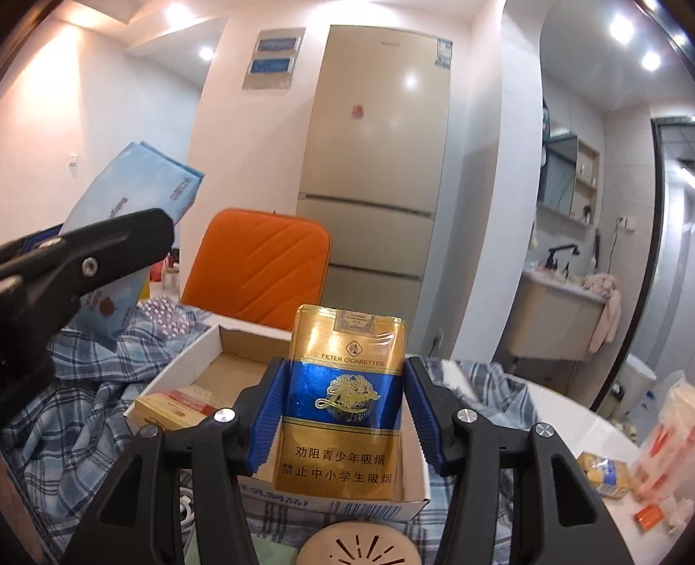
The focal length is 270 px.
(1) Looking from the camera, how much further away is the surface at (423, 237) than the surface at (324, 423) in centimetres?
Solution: 87.3
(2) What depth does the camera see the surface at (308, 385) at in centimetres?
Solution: 10.7
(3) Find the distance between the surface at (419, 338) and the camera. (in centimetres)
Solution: 162.8
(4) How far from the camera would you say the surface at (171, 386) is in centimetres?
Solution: 21.0
